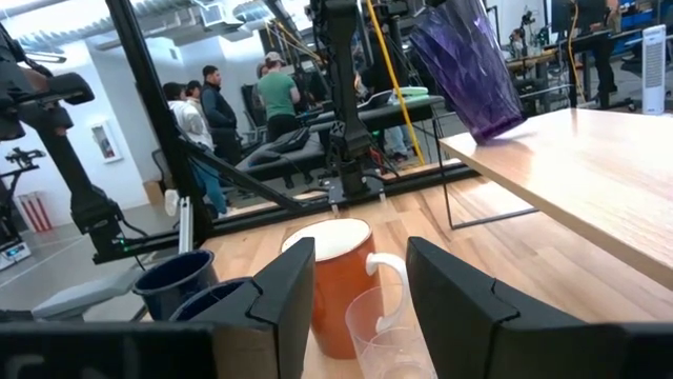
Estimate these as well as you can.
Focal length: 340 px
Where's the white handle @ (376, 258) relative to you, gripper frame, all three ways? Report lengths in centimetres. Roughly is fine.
Right 2 centimeters, down 11 centimeters, forward 17 centimeters
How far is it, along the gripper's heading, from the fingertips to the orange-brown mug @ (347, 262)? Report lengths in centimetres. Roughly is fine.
16 centimeters
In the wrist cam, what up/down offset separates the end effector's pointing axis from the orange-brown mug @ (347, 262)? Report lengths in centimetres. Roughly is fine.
Down 11 centimeters
